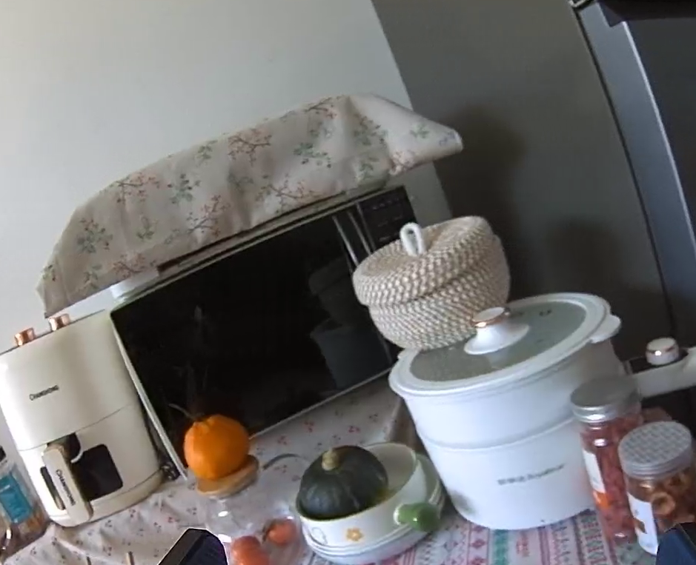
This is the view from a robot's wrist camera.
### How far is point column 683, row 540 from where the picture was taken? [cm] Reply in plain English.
Point column 683, row 540 is at a depth of 8.0 cm.

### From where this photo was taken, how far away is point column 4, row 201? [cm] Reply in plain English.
Point column 4, row 201 is at a depth of 96.5 cm.

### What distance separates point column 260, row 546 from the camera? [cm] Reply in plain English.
From the viewpoint of this photo, point column 260, row 546 is 63.6 cm away.

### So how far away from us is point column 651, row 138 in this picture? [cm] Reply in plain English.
From the viewpoint of this photo, point column 651, row 138 is 54.3 cm away.

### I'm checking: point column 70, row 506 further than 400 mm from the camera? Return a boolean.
True

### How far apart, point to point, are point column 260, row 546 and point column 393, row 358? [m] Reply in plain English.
distance from point column 260, row 546 to point column 393, row 358 is roughly 0.338 m

